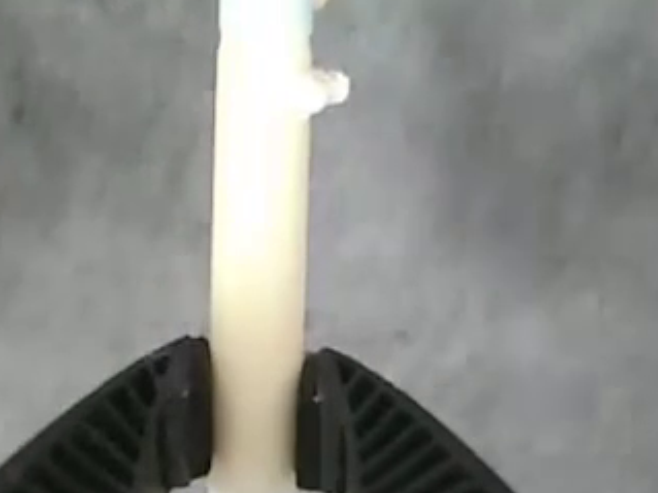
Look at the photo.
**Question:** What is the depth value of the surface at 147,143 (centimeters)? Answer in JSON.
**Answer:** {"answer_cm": 18.1}

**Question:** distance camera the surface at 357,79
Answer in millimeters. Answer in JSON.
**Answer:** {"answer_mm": 179}

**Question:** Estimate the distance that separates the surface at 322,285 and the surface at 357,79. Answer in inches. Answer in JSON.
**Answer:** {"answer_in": 1.7}

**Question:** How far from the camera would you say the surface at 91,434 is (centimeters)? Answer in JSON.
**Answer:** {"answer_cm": 10.7}

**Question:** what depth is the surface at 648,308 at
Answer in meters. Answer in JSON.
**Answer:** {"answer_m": 0.196}

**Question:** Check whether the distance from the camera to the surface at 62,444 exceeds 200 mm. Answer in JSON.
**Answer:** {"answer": false}

